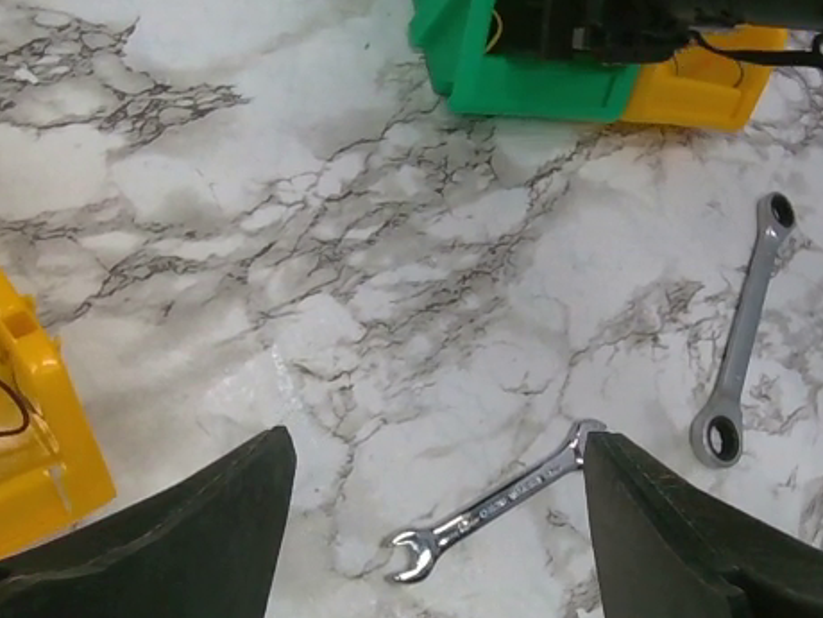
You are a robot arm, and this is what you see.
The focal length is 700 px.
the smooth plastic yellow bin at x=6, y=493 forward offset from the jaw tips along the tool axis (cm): 2.7
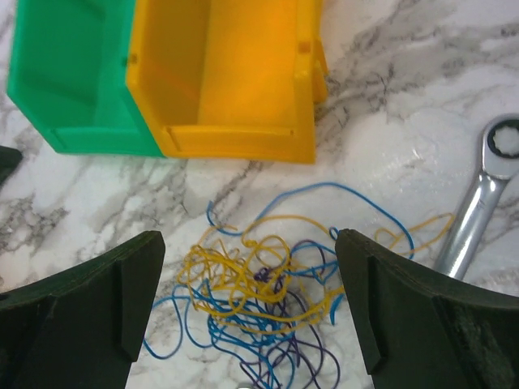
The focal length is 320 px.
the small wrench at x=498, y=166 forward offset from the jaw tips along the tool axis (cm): 5.8
